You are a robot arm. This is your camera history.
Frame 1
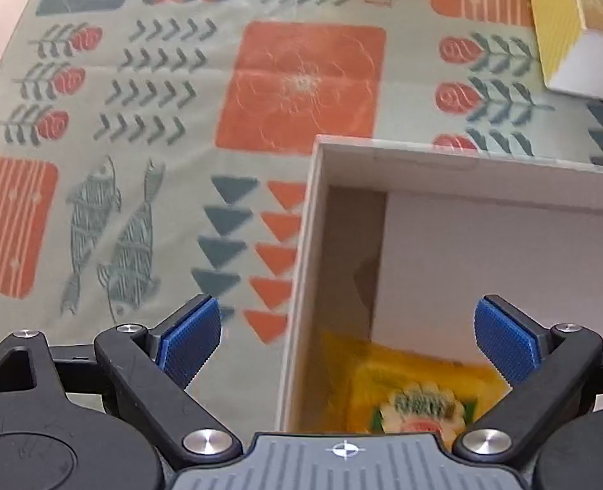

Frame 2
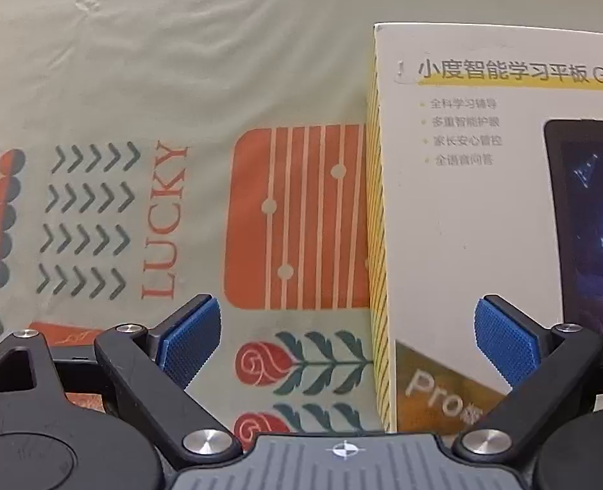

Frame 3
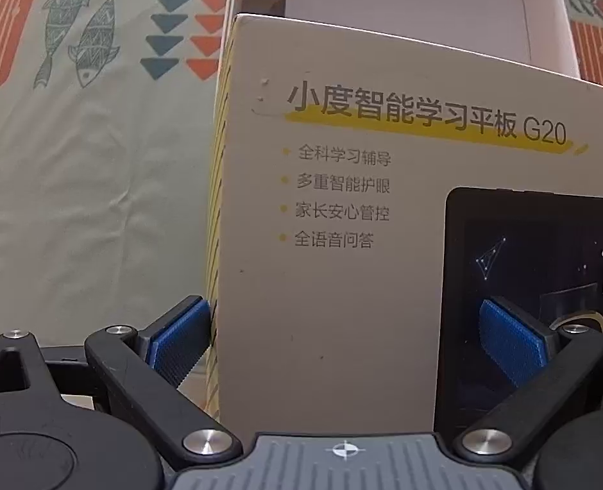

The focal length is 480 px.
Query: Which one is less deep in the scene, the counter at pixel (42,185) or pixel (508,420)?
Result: pixel (508,420)
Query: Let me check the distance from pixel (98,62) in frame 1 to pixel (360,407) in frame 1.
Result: approximately 0.308 meters
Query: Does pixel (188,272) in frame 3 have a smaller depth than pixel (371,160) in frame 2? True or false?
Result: false
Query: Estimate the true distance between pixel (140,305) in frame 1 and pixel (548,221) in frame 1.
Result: approximately 0.258 meters
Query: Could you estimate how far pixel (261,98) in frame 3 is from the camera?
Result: approximately 0.129 meters
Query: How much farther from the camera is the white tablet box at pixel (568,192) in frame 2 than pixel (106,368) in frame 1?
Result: 0.087 meters
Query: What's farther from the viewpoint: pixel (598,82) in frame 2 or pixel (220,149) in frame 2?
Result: pixel (220,149) in frame 2
